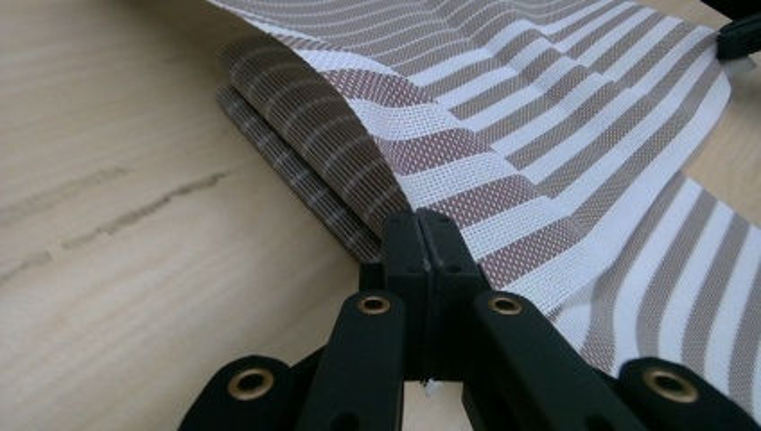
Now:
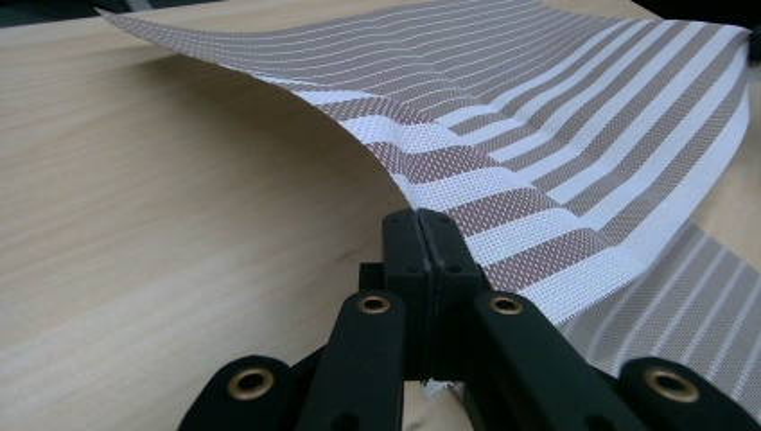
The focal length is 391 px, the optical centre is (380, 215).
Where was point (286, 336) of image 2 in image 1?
[99, 109]
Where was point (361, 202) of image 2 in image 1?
[200, 21]
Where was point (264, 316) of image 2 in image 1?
[79, 94]
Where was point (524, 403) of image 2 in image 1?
on the gripper
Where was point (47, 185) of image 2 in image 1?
out of view
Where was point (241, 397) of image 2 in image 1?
on the gripper
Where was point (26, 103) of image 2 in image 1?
out of view
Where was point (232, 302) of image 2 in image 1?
[45, 82]
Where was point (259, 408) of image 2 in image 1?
on the gripper
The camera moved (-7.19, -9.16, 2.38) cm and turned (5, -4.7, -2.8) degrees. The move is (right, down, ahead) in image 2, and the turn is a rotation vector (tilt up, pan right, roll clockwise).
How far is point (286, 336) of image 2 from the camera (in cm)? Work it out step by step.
Same point in image 1: (99, 109)
Lens distortion: small
Without the rotation = (99, 109) rotated by (-5, 4.7, 2.8) degrees = (154, 138)
Shift in y = 138 - 336 = -198 px
Pixels from centre = 138 - 215 = -77 px
Depth = (focal length × move down - pixels from centre × move ahead) / shift = (391 × (-9.16) - (-77) × 2.38) / (-198) = (-3581.56 - (-183.26)) / (-198) = -3398.3 / (-198) = 17.2 cm
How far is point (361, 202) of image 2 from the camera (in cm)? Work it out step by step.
Same point in image 1: (200, 21)
Lens distortion: small
Without the rotation = (200, 21) rotated by (-5, 4.7, 2.8) degrees = (252, 60)
Shift in y = 60 - 202 = -142 px
Pixels from centre = 60 - 215 = -155 px
Depth = (focal length × move down - pixels from centre × move ahead) / shift = (391 × (-9.16) - (-155) × 2.38) / (-142) = (-3581.56 - (-368.9)) / (-142) = -3212.66 / (-142) = 22.6 cm
